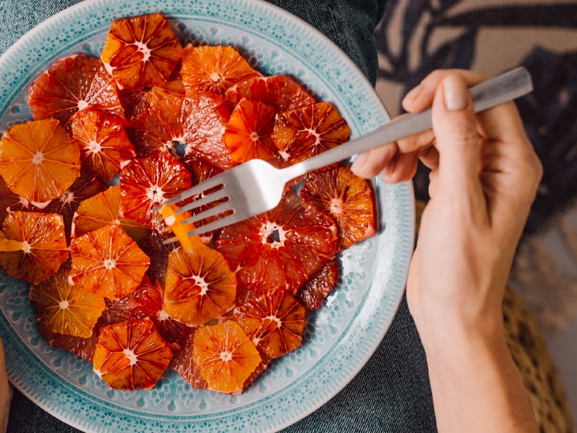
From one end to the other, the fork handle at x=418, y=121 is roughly 11.9 cm.
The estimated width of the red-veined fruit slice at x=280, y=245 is 6.3 cm.
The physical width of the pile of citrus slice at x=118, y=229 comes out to 18.8 cm.
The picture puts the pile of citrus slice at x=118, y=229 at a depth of 36.0 cm.
